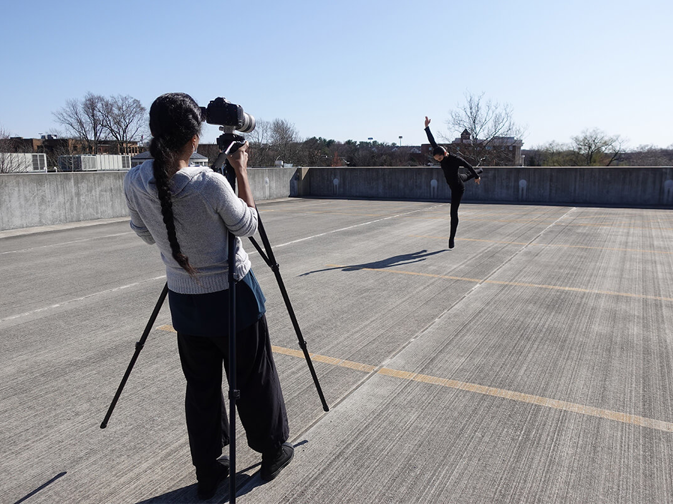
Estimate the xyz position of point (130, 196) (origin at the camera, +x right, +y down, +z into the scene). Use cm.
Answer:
(-96, -26, 253)

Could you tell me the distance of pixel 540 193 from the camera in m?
21.3

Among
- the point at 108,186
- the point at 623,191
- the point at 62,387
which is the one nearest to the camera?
the point at 62,387

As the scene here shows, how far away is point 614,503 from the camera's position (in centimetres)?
266

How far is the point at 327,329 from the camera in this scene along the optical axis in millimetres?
5355

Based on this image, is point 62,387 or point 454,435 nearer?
point 454,435

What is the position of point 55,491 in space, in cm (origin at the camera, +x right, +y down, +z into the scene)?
(-146, 124, 281)

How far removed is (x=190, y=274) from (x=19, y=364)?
2960mm

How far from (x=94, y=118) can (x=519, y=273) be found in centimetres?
7835

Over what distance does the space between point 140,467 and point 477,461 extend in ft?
6.14

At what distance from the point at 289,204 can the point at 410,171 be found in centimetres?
597

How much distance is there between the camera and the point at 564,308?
6.10 m

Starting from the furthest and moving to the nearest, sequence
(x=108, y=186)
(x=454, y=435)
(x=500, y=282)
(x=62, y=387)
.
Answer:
1. (x=108, y=186)
2. (x=500, y=282)
3. (x=62, y=387)
4. (x=454, y=435)

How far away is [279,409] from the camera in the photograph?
2812 mm

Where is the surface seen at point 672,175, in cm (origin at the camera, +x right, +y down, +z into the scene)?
(1176, -268, 1914)

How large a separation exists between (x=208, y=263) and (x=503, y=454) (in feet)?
6.50

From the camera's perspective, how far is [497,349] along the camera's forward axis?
4.79m

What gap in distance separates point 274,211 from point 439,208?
555cm

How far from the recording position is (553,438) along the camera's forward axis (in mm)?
3295

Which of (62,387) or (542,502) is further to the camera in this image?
(62,387)

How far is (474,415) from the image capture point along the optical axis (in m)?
3.58

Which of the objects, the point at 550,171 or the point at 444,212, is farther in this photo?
the point at 550,171

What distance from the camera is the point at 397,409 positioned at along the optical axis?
3.67 m
